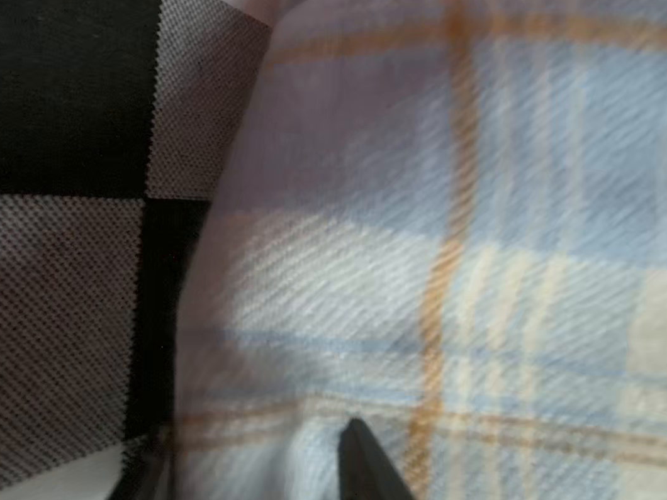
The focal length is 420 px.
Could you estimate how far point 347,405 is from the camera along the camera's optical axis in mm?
118

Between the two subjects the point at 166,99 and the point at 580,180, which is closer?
the point at 580,180

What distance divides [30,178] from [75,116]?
0.020 meters

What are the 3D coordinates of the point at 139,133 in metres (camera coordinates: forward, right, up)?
(0.120, -0.060, 0.034)

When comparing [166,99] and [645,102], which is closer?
[645,102]

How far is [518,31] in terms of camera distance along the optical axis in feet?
0.294

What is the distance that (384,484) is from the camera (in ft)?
0.261

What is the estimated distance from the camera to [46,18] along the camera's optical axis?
91mm

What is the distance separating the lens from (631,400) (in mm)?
115

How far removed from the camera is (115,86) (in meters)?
0.110

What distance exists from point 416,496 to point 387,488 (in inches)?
2.12

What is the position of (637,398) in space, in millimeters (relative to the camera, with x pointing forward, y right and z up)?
(115, 67, -31)

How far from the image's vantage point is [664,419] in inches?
4.54

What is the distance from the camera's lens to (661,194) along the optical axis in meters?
0.100

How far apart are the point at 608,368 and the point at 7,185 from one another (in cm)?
14.9

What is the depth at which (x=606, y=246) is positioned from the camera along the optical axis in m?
0.102

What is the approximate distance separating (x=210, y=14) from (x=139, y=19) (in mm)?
30

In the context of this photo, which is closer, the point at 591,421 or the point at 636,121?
the point at 636,121

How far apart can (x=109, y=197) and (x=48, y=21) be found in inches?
1.84

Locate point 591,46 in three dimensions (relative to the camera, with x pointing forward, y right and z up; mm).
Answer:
(90, 50, 38)
